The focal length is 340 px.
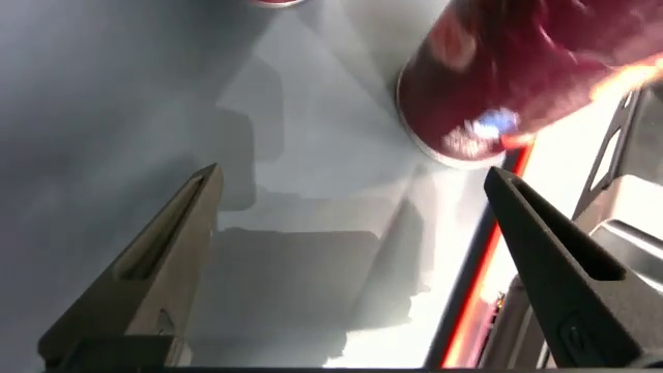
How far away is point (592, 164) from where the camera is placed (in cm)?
37.2

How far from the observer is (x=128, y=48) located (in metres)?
0.15

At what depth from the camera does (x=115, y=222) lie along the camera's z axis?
0.458ft

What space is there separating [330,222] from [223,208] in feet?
0.15

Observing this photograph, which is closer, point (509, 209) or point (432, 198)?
point (509, 209)

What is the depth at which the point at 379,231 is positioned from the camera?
15.2 centimetres

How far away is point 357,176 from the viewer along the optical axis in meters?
0.16

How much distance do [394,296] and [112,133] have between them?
141 millimetres

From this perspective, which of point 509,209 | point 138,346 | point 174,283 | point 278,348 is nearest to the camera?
point 138,346

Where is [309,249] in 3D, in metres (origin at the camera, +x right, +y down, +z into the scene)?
(-0.009, 0.024, 0.147)

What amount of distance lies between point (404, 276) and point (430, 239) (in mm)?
21

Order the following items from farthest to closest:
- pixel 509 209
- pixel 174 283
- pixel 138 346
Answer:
pixel 509 209, pixel 174 283, pixel 138 346

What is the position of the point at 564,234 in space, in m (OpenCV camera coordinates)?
(0.065, 0.011, 0.094)

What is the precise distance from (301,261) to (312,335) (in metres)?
0.03

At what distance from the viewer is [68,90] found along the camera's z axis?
0.486ft

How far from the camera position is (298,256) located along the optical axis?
0.478ft

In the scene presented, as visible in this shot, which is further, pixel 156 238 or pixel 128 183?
pixel 128 183

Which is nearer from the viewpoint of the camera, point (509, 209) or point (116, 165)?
point (509, 209)

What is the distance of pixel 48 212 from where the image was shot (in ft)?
0.45

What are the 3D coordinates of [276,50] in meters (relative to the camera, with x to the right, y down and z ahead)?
(-0.026, -0.069, 0.164)

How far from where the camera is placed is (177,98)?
0.15m

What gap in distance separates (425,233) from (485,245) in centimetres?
3.0
